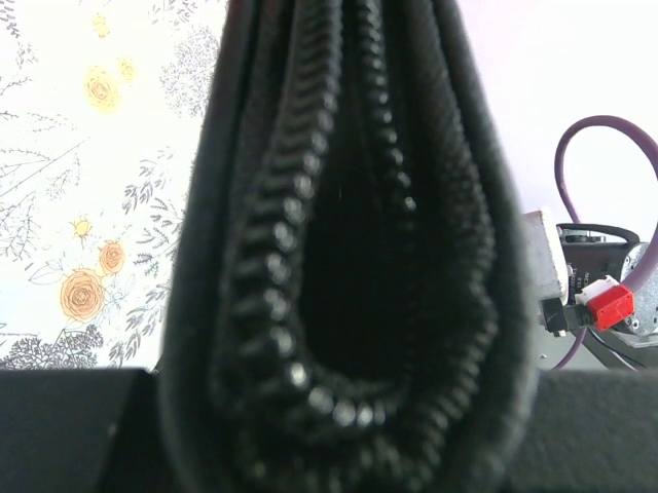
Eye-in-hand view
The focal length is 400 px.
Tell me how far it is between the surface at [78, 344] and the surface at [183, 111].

265 millimetres.

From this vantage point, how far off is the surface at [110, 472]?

31 millimetres.

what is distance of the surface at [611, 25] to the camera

571 millimetres.

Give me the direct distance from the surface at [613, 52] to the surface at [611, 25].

40 millimetres.

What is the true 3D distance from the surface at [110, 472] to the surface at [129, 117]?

397 millimetres.

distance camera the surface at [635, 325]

230 millimetres.

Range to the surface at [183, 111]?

442 millimetres.

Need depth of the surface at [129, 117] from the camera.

367 millimetres.

